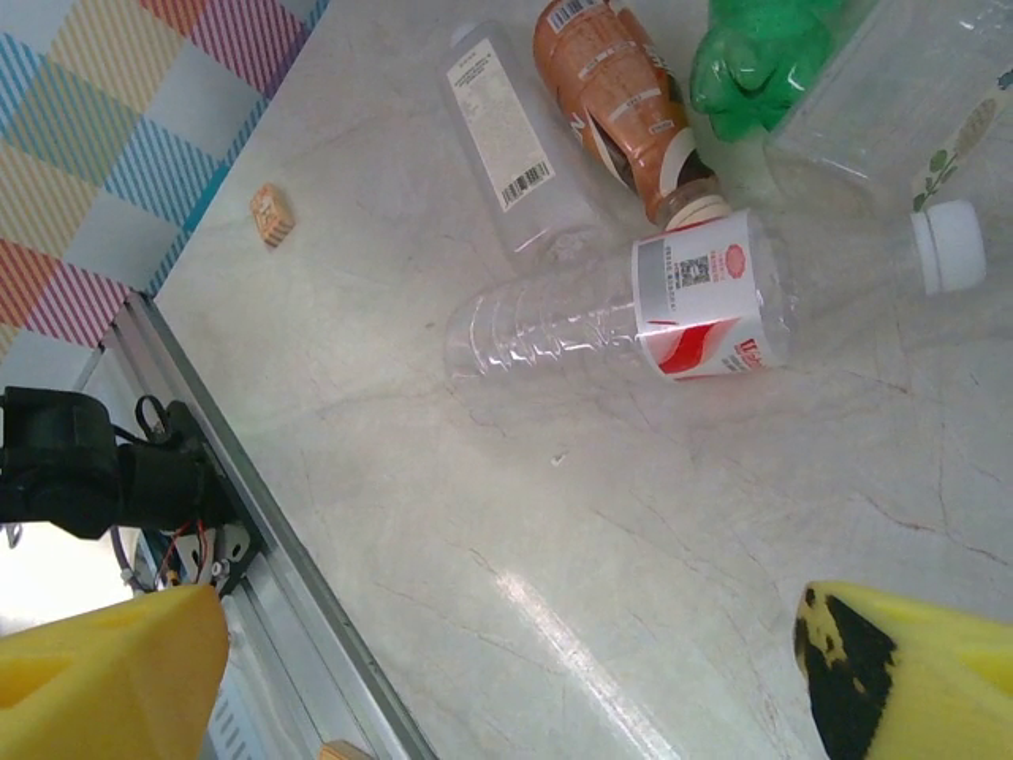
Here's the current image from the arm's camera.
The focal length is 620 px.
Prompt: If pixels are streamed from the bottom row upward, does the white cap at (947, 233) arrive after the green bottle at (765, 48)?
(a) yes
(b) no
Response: b

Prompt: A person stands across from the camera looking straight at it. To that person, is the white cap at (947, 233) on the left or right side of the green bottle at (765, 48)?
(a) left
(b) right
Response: a

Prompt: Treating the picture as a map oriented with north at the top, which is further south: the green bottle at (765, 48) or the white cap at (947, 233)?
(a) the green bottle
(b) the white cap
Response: b

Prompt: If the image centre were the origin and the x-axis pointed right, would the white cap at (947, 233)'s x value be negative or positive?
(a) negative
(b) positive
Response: b

